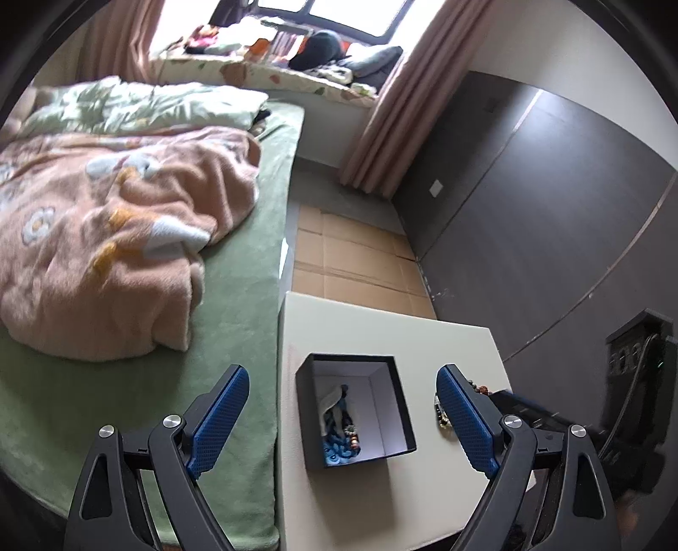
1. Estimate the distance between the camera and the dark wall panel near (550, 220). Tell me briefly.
Close to 67.0cm.
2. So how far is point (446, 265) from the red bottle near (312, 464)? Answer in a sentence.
No red bottle in view, so I can't say.
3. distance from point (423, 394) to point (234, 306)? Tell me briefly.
29.3cm
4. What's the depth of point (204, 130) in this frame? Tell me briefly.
Approximately 50.2cm.
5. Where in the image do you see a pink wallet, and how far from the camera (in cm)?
I'd need a view that shows the pink wallet, and this one doesn't.
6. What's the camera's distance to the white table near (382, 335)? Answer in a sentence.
That's 39.3cm.
